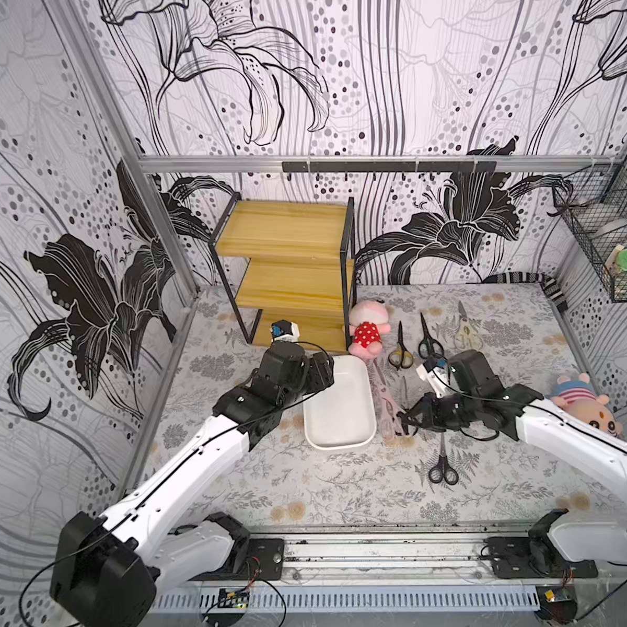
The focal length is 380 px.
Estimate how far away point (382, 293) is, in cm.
123.0
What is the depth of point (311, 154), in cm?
93.8
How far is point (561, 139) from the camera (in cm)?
91.6
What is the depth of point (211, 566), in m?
0.611
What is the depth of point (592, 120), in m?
0.885
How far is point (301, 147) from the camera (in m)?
0.930
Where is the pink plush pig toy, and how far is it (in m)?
(368, 320), 1.075 m
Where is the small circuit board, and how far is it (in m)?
(235, 600), 0.739 m
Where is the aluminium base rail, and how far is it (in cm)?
(307, 558), 76.8 cm
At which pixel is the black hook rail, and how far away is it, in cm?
(288, 166), 91.9 cm
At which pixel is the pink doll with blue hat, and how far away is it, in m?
(578, 397), 0.913 m
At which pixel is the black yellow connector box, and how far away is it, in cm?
(553, 602), 72.6 cm
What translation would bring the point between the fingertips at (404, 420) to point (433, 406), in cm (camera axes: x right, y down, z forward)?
4.6, -4.9, -8.4
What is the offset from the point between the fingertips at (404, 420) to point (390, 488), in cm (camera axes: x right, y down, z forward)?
-2.6, 15.9, 3.1
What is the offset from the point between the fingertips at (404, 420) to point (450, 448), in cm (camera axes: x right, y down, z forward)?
12.1, 8.8, 8.8
